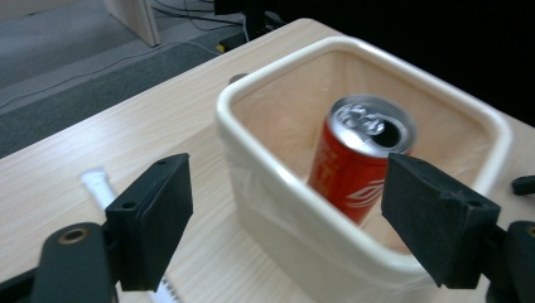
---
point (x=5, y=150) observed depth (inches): 43
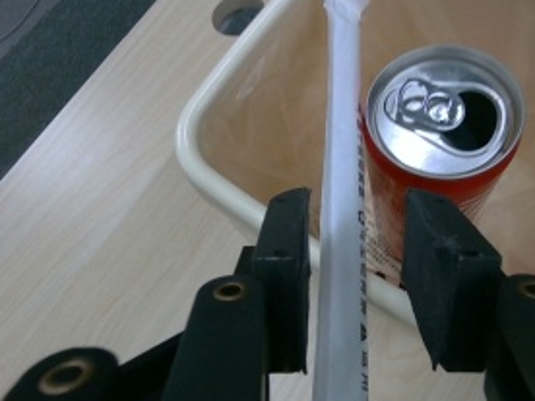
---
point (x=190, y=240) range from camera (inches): 13
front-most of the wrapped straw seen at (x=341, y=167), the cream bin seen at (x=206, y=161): wrapped straw
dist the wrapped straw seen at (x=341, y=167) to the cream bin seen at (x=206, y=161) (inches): 3
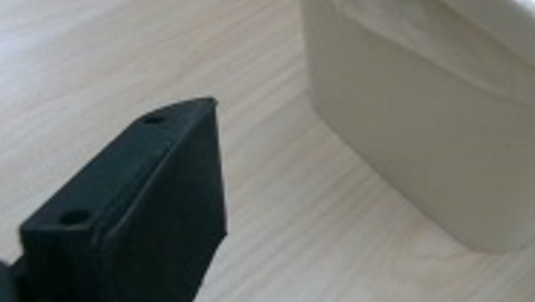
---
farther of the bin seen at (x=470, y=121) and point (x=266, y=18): point (x=266, y=18)
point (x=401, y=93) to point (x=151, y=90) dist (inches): 6
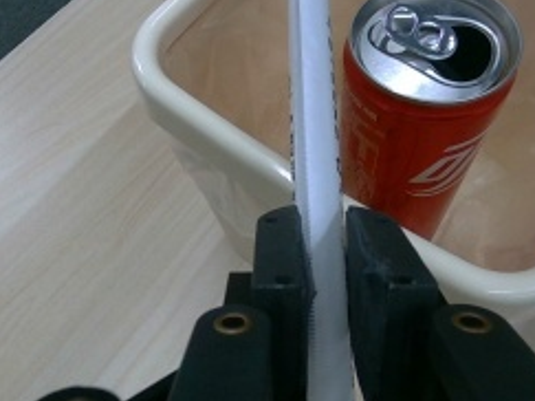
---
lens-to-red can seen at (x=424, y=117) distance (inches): 6
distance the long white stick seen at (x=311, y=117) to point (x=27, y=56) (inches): 13
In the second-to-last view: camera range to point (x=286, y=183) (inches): 12
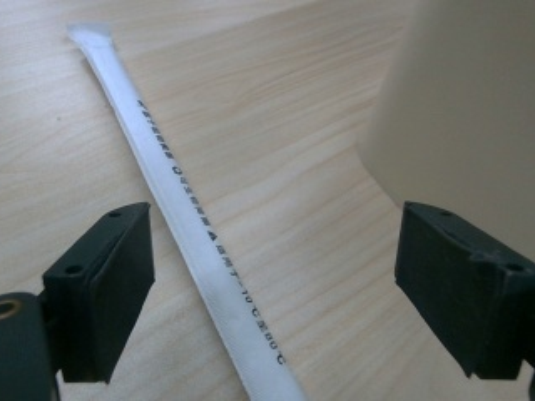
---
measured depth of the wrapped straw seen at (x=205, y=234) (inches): 6
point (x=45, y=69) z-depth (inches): 8
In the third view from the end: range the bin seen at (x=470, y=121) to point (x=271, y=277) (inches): 4
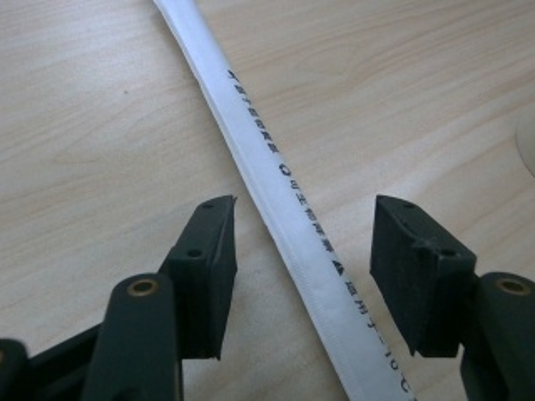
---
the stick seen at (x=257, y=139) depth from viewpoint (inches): 4
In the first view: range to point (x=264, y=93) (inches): 8
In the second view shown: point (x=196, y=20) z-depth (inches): 15
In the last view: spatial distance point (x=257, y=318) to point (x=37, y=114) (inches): 5
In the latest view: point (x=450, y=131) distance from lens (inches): 6
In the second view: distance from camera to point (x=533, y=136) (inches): 9
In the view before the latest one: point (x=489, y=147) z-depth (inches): 5
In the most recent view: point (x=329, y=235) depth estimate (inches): 5
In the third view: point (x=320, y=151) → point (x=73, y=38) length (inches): 6
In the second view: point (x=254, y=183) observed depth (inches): 9
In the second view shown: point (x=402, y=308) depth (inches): 5
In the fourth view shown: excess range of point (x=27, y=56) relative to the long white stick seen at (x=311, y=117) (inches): 10
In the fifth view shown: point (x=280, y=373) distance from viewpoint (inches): 5
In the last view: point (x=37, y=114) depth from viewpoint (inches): 6
